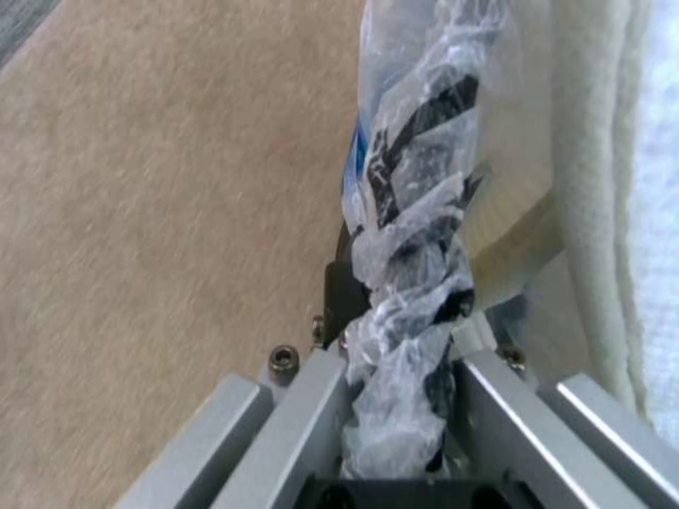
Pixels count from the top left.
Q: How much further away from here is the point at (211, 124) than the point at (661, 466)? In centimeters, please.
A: The gap is 32.8 cm.
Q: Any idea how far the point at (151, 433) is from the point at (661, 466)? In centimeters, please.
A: It's about 35.8 cm.
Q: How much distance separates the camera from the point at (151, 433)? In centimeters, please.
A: That's 31.6 cm.
